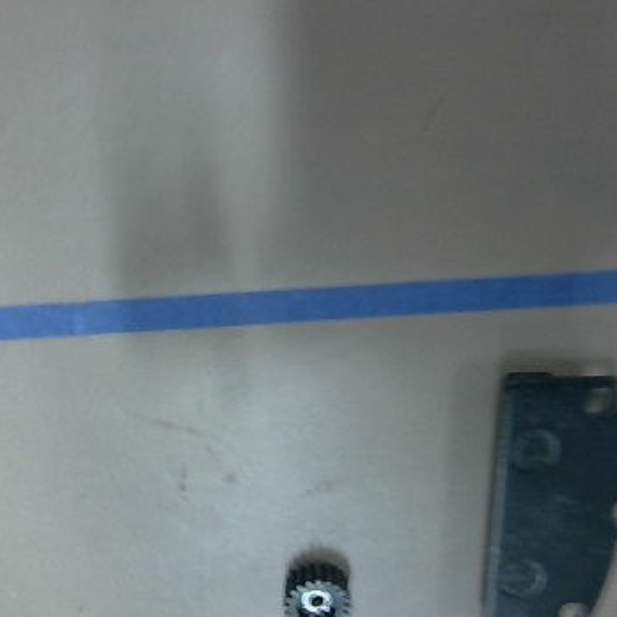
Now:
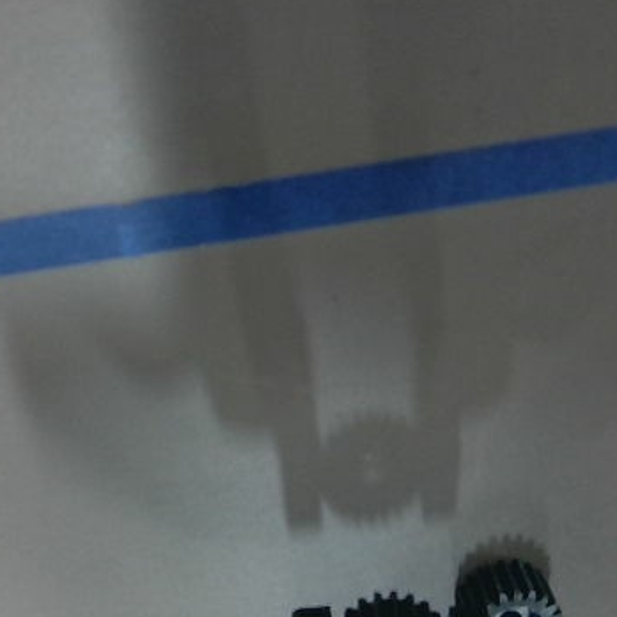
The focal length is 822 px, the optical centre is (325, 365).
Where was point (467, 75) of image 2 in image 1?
[296, 247]
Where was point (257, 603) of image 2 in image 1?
[149, 575]
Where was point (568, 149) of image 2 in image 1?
[359, 295]
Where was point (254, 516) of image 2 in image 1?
[150, 512]
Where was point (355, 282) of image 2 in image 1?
[223, 364]
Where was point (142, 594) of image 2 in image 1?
[70, 560]
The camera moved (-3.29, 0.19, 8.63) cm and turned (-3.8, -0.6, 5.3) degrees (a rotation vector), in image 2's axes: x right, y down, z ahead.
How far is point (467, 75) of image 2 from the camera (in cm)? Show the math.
In image 1: (296, 247)
Lens distortion: small
Corrected for the turn = (296, 247) rotated by (3.8, 0.6, -5.3) degrees = (291, 194)
Disparity in x = 291 - 467 = -176 px
Pixels from centre = 291 - 325 = -34 px
Depth = (focal length * move right - pixels from centre * move ahead) / disparity = (822 * (-3.29) - (-34) * 8.63) / (-176) = (-2704.38 - (-293.42)) / (-176) = -2410.96 / (-176) = 13.7 cm
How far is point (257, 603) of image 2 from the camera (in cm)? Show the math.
In image 1: (149, 575)
Lens distortion: small
Corrected for the turn = (149, 575) rotated by (3.8, 0.6, -5.3) degrees = (178, 532)
Disparity in x = 178 - 257 = -79 px
Pixels from centre = 178 - 325 = -147 px
Depth = (focal length * move right - pixels from centre * move ahead) / disparity = (822 * (-3.29) - (-147) * 8.63) / (-79) = (-2704.38 - (-1268.61)) / (-79) = -1435.77 / (-79) = 18.2 cm
